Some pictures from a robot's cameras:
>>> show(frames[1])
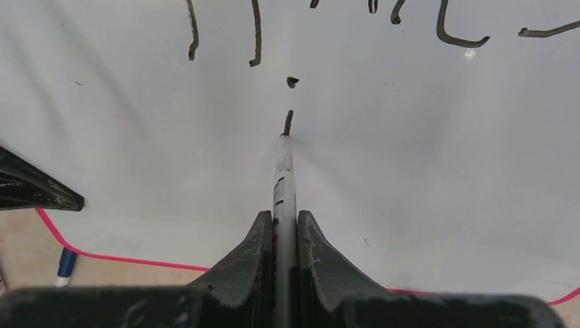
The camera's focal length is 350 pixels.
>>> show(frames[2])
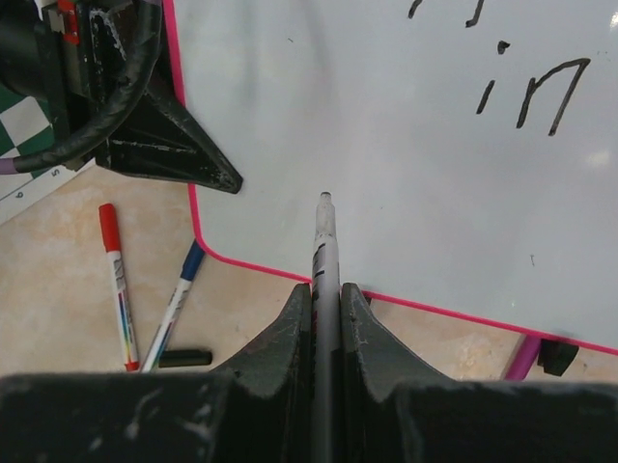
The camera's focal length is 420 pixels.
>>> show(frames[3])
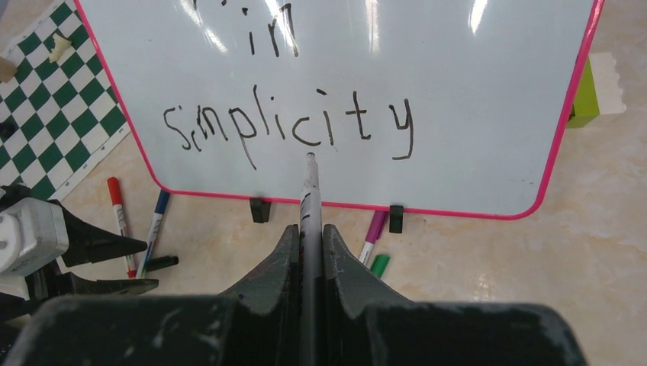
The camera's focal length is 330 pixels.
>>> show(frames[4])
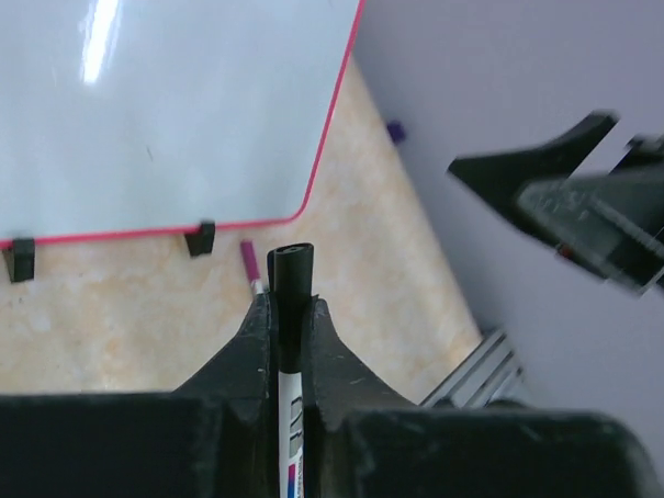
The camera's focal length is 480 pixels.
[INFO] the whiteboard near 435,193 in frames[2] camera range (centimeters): 25
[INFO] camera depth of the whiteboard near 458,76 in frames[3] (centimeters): 25
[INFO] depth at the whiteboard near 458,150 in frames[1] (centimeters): 18
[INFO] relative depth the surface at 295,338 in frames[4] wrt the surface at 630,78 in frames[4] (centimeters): -47
